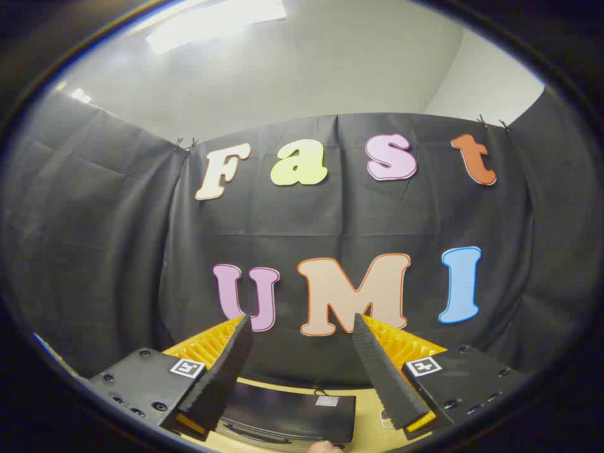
Query: Need depth of the spot at pixel (x=434, y=333) from the camera. [mm] Roughly is fine. Format: JSON
Result: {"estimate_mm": 491}
Query: distance camera the spot at pixel (x=275, y=373)
[mm] Roughly is fine. Format: JSON
Result: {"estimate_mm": 604}
Query: If you measured straight from the spot at pixel (x=418, y=268) to the spot at pixel (x=473, y=185) with a ruler, what would you get (mm)? Roughly is fine. Format: JSON
Result: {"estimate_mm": 427}
Query: what's the real distance the spot at pixel (x=308, y=361) to the spot at pixel (x=151, y=242)
[mm] Roughly is fine. Format: JSON
Result: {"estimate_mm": 868}
Query: Which would the camera see as farther away: the spot at pixel (x=151, y=242) or the spot at pixel (x=418, y=268)? Format: JSON
Result: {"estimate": "spot at pixel (x=151, y=242)"}
Query: Could you tell me how far apart the spot at pixel (x=275, y=373) and the spot at pixel (x=434, y=333) really are (mm)? Roughly is fine. Format: JSON
Result: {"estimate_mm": 617}
